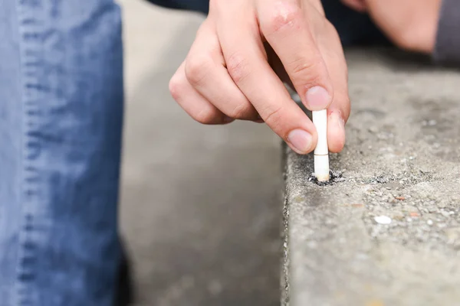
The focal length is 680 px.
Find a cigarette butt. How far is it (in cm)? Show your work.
Location: (321, 146)
Edge pixels: (320, 110), (322, 180)
Span in the image = sqrt((322 - 320)**2 + (180 - 110)**2) = 70 px
Actual span ~ 3.8 cm
Depth = focal length * actual span / span in the image = 680 * 3.8 / 70 = 36.9 cm
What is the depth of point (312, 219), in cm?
33.4
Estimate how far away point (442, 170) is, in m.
0.381
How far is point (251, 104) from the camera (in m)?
0.380
